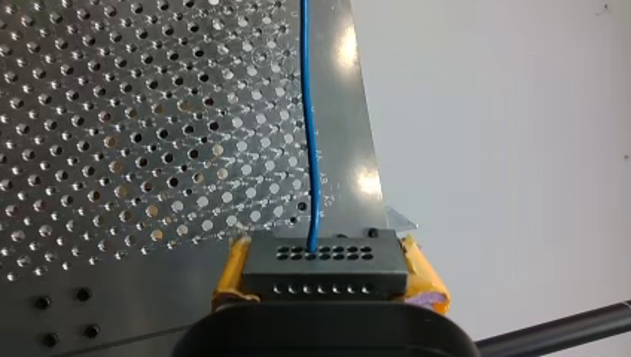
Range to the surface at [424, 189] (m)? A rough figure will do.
Roughly 0.43 metres from the viewpoint.
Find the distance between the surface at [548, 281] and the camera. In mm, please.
The surface at [548, 281] sits about 463 millimetres away.
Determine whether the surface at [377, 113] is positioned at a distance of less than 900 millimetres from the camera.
yes
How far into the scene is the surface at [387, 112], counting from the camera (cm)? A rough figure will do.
Approximately 42 centimetres.
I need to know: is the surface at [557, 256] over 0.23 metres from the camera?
yes
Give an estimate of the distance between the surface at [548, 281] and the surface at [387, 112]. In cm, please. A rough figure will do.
They're about 24 centimetres apart.
